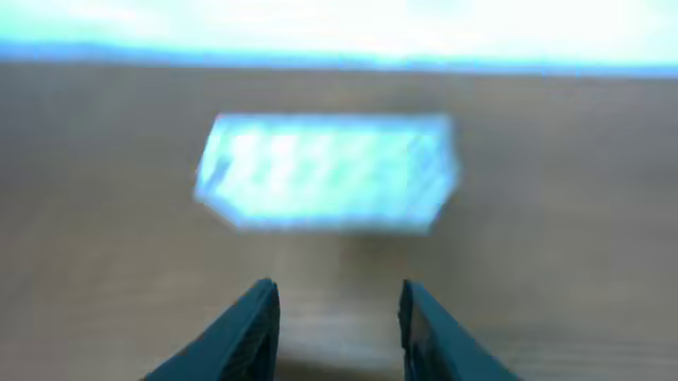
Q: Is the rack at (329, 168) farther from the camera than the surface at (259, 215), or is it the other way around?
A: The surface at (259, 215) is the farther one.
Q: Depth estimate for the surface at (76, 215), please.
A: Estimated at 35.9 centimetres.
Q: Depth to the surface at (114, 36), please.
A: Maybe 41.4 centimetres.
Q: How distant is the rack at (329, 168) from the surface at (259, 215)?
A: It comes to 11.6 centimetres.
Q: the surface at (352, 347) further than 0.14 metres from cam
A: Yes
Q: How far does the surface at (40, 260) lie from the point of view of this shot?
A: 34.3 centimetres or so.
